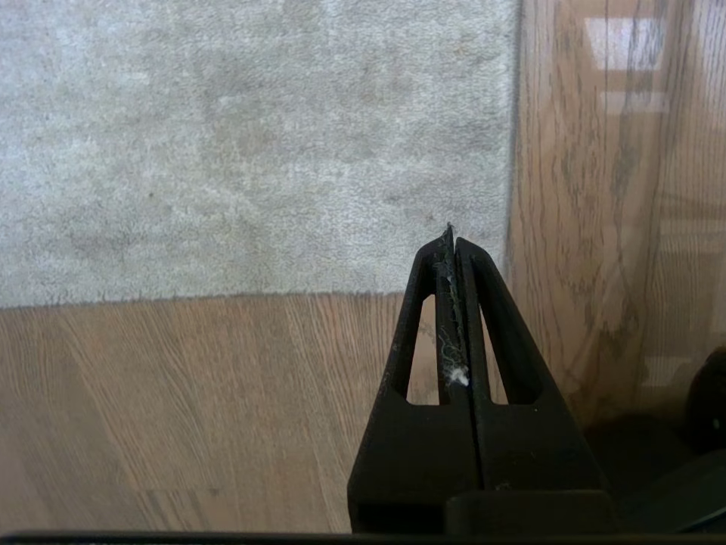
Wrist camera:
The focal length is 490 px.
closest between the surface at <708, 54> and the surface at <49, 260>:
the surface at <708, 54>
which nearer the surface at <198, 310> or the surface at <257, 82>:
the surface at <257, 82>
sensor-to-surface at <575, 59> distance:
40 centimeters
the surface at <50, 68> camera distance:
44 centimeters
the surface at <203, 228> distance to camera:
49 centimeters
